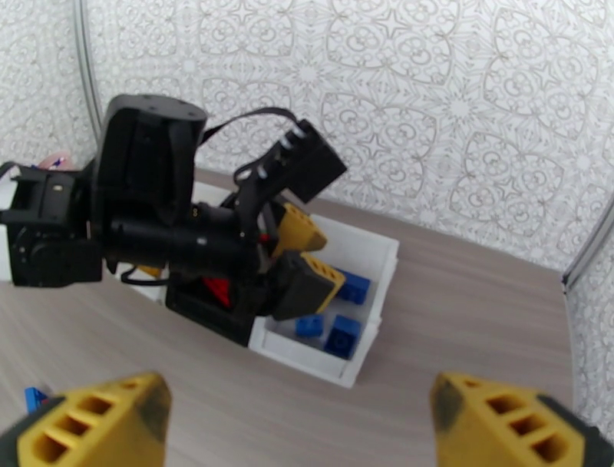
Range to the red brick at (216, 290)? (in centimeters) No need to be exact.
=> I'd estimate 40 cm.
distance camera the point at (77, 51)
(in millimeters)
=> The depth is 540 mm.
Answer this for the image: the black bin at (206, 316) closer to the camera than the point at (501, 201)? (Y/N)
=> Y
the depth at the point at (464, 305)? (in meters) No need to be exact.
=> I'd say 0.42 m.
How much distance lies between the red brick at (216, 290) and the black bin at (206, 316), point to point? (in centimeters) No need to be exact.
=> 5 cm or so.
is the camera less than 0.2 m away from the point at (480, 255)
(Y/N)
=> N
